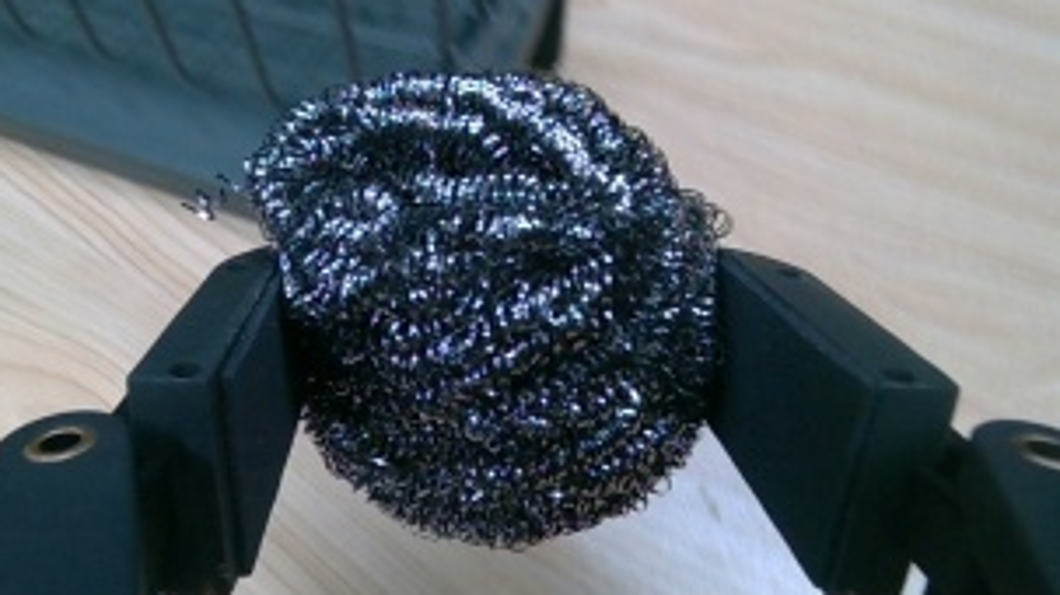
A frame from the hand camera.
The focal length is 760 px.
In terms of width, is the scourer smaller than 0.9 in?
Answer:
no
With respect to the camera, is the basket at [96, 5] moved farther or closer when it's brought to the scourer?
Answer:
closer
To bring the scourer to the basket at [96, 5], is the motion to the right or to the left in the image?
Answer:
left
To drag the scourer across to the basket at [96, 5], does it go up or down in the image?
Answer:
up
